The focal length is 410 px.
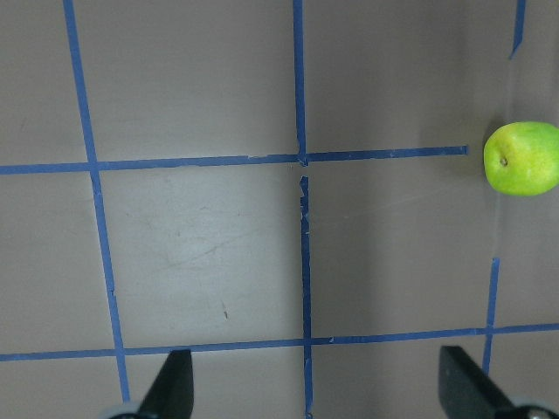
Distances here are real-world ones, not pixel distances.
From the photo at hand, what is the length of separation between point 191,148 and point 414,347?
1.288 ft

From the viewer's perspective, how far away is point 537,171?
43.3 cm

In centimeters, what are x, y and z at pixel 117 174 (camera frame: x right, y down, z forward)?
(-19.7, -4.1, 47.4)

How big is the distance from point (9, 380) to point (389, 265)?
534 millimetres

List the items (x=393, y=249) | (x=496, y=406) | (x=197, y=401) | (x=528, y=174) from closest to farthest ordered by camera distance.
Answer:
1. (x=496, y=406)
2. (x=528, y=174)
3. (x=393, y=249)
4. (x=197, y=401)

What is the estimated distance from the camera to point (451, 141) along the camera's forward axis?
47.8cm

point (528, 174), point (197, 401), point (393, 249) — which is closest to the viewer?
point (528, 174)

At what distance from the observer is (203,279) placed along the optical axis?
51.6cm

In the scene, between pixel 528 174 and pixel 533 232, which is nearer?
pixel 528 174

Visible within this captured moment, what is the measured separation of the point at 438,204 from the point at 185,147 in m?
0.310

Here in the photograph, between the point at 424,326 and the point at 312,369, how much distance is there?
163mm

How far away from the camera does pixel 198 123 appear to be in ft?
1.514

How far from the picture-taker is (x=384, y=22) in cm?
43.7

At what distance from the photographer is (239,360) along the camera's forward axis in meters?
0.552

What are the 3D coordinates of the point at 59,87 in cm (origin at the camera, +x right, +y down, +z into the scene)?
(-24.8, -13.3, 44.4)

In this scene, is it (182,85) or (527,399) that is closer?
(182,85)

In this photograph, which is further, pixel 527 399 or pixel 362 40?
pixel 527 399

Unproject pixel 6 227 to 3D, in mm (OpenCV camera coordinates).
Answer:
(-336, 21, 486)

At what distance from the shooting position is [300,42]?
0.440 metres

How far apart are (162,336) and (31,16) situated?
0.399 meters

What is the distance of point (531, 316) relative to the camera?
0.549 meters

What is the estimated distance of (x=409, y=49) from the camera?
446mm

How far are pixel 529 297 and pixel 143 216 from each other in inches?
20.01
